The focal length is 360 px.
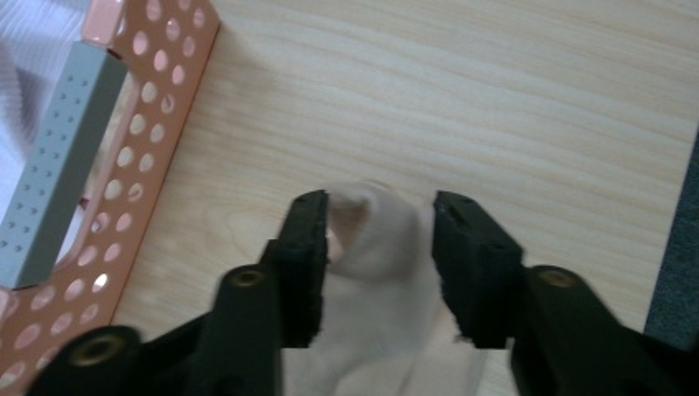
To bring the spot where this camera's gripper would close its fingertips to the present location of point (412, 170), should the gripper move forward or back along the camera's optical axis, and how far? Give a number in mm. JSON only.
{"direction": "forward", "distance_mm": 74}

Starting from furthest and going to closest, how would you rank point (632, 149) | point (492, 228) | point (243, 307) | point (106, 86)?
point (632, 149) > point (106, 86) > point (492, 228) > point (243, 307)

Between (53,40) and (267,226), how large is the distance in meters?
0.146

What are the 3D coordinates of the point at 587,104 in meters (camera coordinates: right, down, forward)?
(0.123, -0.048, 0.184)

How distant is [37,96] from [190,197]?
8.9 centimetres

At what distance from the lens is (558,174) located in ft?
0.596

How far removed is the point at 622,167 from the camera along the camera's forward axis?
18.0 centimetres

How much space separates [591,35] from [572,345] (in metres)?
0.195

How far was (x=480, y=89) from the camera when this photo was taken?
0.187 metres

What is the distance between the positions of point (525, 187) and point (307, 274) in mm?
147

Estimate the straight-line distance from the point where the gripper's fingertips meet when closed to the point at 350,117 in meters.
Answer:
0.092

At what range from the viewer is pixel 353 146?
0.189 metres

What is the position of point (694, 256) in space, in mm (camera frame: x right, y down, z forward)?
(724, 124, 747)

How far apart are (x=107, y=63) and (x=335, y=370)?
0.159 meters

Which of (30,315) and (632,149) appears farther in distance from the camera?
(632,149)

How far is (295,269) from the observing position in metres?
0.075

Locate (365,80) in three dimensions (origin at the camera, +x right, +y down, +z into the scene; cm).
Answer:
(0.9, -6.3, 19.1)

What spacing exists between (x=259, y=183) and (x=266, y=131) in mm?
29

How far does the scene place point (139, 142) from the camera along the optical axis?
0.522ft

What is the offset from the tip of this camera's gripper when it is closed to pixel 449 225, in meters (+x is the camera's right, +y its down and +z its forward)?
(0.016, 0.000, -0.023)

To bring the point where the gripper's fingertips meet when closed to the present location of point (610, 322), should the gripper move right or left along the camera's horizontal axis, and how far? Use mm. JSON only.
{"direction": "right", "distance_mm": 33}

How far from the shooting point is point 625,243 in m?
0.177

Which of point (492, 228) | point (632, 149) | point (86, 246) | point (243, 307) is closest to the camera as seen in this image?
point (243, 307)

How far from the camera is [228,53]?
19.6 cm

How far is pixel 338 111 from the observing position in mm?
190

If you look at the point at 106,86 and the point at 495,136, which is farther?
the point at 495,136

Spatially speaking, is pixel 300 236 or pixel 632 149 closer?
pixel 300 236
